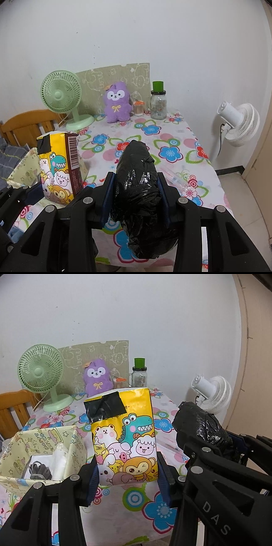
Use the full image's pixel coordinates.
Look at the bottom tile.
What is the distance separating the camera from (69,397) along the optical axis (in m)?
0.61

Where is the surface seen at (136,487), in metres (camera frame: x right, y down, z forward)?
(0.003, 0.165, 0.241)

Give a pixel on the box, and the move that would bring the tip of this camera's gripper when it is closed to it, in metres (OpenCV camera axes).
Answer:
(42, 439), offset (-0.228, 0.026, 0.132)

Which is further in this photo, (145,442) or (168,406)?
(168,406)

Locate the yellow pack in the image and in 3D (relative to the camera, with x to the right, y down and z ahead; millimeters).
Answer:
(124, 439), at (-8, 21, 91)

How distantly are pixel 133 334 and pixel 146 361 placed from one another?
0.590ft

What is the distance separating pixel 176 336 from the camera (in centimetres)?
69.5

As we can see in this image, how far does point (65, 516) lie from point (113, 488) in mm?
234

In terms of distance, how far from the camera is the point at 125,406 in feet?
0.30

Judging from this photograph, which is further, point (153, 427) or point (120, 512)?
point (120, 512)

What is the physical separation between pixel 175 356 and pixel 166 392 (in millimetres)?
259

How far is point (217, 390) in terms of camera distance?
703mm

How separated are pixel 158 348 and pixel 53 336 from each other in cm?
60.5

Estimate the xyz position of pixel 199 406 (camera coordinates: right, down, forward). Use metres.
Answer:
(0.440, -0.033, 0.807)

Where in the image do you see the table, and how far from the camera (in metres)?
(118, 510), 0.191 metres

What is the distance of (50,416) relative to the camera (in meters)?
0.48

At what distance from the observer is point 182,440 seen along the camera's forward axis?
118 mm

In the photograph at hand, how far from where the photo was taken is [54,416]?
0.48 m

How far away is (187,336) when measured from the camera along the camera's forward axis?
2.325 ft

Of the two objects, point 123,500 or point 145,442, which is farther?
point 123,500
